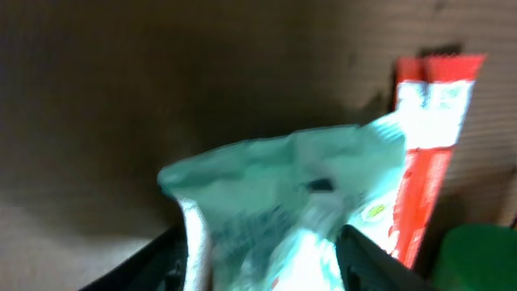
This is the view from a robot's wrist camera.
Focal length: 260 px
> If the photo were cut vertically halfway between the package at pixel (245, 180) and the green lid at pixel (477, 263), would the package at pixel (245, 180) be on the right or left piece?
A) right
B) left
B
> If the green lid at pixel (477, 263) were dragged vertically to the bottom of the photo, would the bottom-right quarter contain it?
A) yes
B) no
A
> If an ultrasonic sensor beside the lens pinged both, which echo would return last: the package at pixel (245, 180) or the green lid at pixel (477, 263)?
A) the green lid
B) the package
A
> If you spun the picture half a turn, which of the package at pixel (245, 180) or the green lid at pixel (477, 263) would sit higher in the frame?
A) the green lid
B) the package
A
